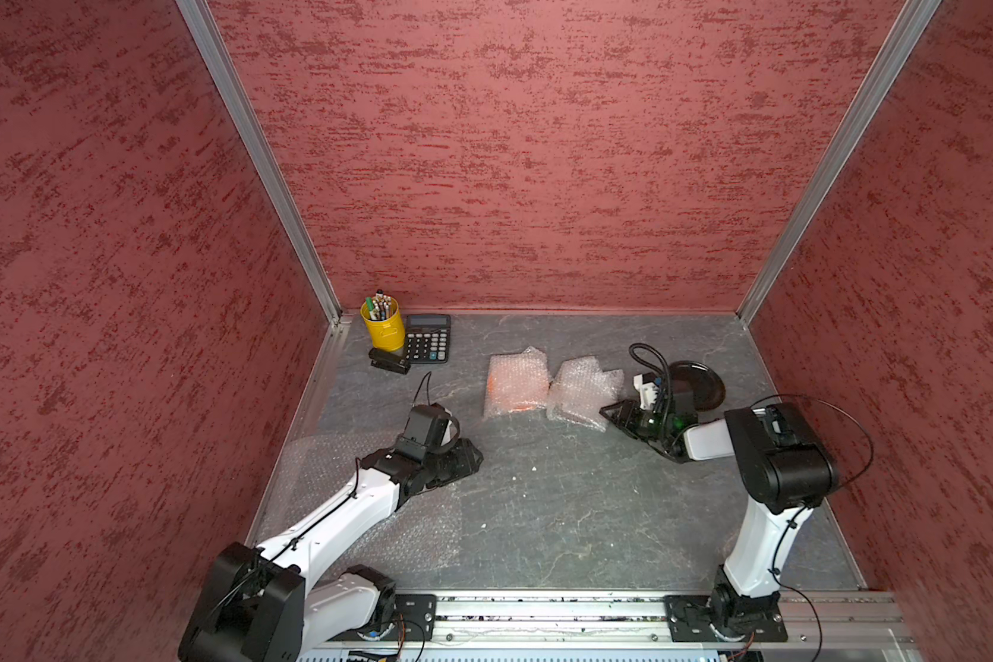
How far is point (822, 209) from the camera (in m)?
0.972
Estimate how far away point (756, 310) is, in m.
1.228
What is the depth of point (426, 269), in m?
1.146
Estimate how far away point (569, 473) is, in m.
0.936
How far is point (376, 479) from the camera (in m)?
0.582
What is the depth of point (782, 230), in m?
1.053
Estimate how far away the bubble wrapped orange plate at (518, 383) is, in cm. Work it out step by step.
Endpoints: (486, 383), (549, 383)
Actual span: about 15.1 cm
Span in pixels = 549 - 486 = 63 px
Focal length: about 430 px
Depth = focal length * actual span / span in pixels = 430 * 15.1 / 63 = 103.1 cm
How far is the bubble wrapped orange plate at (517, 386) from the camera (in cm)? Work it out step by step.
Endpoints: (517, 352), (517, 420)
Actual span: about 17.3 cm
Span in pixels = 420 - 352 = 68 px
Depth = focal length * actual span / span in pixels = 430 * 17.3 / 68 = 109.4 cm
